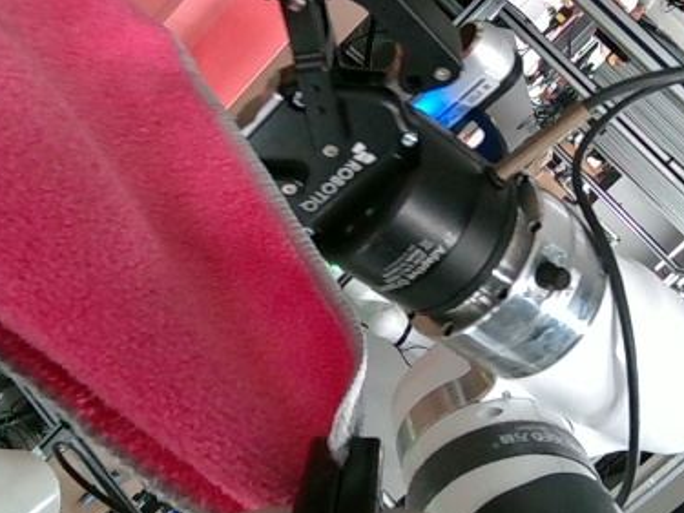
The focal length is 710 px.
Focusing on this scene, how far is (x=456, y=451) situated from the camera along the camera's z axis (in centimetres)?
38.3

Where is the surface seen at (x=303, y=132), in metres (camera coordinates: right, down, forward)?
(-0.016, -0.052, 0.297)

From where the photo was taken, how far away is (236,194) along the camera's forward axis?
0.668 ft

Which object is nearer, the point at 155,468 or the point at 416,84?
the point at 155,468

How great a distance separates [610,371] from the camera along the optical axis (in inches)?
14.07

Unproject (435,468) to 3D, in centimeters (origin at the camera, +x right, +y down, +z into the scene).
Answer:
(5.1, 11.4, 38.6)

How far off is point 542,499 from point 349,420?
0.219m

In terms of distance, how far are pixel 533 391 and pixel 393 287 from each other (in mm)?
108

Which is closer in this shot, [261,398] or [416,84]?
[261,398]

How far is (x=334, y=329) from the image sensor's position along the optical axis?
7.47 inches

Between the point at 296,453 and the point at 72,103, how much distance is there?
0.111 meters

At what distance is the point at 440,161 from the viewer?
0.305m

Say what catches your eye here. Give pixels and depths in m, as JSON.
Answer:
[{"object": "cloth", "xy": [37, 165], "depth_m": 0.170}]

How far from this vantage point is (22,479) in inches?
31.34

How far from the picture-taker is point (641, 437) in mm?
379

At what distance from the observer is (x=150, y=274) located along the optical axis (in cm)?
17.8

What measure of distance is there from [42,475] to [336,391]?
0.747 meters

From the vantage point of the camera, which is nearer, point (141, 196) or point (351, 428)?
point (351, 428)
